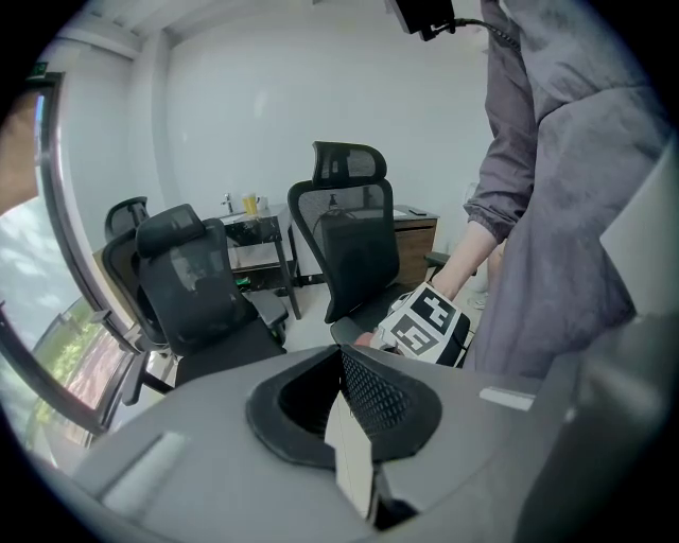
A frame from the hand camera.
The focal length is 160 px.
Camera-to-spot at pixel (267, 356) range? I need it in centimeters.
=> 52.0 centimeters
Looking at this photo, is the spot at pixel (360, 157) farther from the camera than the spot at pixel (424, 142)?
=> No
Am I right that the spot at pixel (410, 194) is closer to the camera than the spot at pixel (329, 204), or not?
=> No
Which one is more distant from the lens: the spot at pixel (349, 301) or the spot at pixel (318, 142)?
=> The spot at pixel (349, 301)
